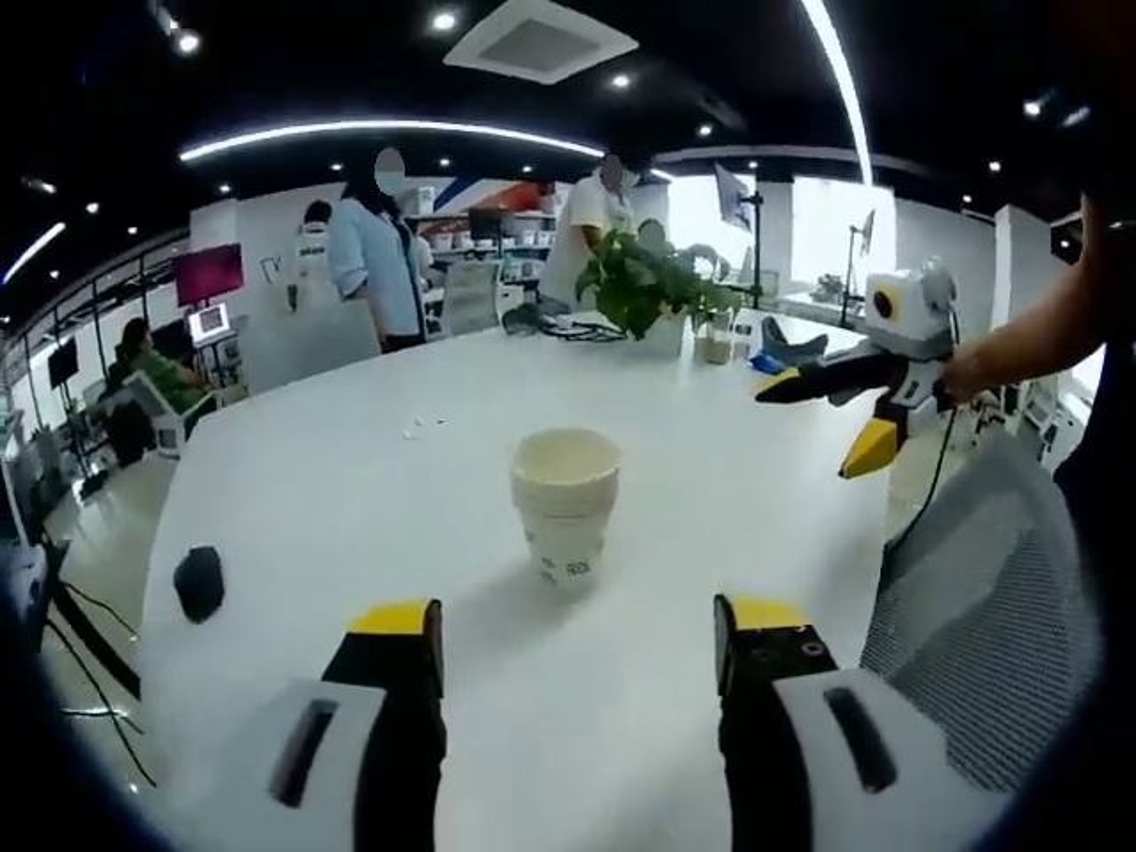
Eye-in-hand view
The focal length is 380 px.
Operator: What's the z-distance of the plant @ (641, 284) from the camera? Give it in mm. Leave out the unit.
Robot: 756
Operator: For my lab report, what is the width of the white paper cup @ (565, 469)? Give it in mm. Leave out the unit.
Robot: 61
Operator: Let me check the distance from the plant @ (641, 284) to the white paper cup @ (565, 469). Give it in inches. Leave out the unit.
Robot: 24.2
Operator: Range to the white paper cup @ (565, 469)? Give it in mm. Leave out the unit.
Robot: 260
